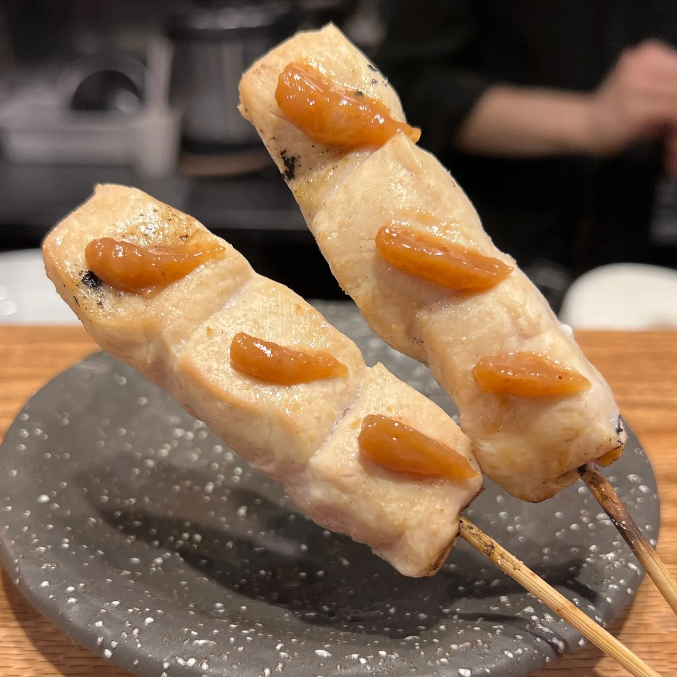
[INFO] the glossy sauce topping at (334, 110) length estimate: 3.2 centimeters
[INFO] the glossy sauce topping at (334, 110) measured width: 1.3 centimeters
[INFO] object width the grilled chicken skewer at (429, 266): 3.0 centimeters
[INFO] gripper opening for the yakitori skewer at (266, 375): 3.1 centimeters
